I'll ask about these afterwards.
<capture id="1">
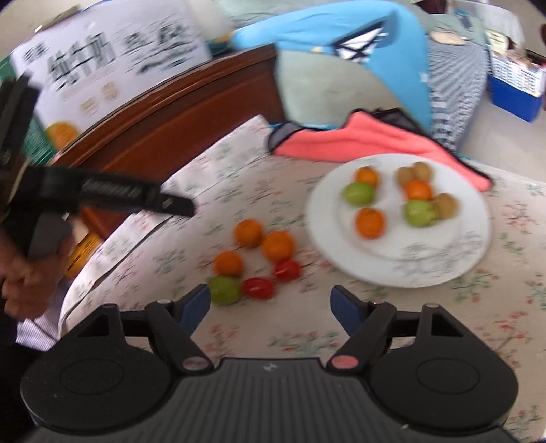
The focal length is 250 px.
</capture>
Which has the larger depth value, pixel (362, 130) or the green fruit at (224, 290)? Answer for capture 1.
pixel (362, 130)
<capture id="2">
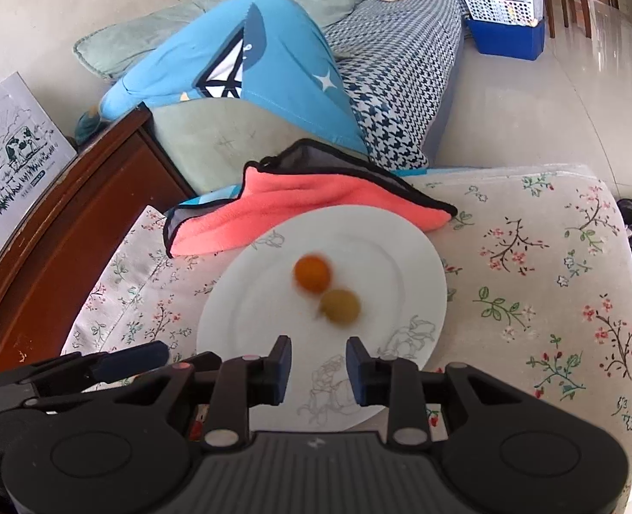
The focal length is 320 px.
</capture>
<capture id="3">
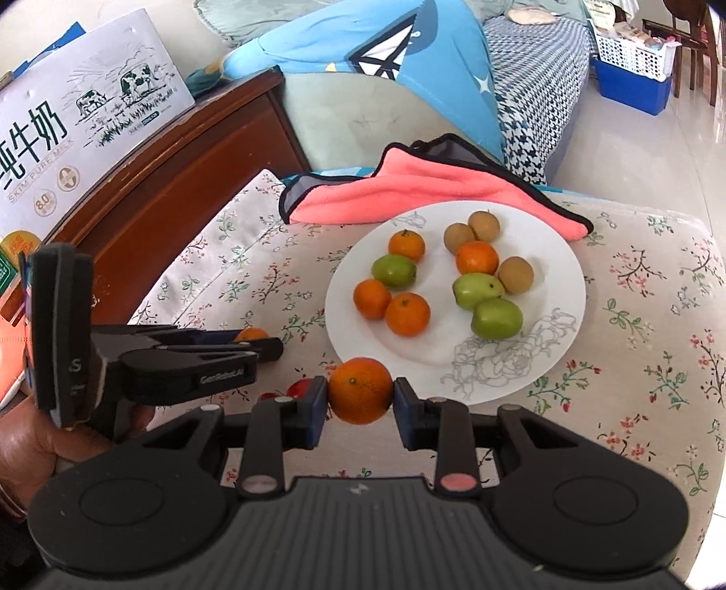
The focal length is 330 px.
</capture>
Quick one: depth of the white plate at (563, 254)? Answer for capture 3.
~9.0 in
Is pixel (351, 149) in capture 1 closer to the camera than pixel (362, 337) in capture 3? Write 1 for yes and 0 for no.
0
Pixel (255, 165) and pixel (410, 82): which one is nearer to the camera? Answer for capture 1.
pixel (410, 82)
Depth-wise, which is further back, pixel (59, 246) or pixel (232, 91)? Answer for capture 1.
pixel (232, 91)
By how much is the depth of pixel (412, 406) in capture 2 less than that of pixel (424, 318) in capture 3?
6.3 in
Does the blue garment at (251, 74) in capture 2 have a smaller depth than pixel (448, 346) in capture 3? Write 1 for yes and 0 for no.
0
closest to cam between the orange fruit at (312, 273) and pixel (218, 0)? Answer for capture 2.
the orange fruit at (312, 273)
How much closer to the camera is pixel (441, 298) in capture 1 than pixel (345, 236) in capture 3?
7.3 in
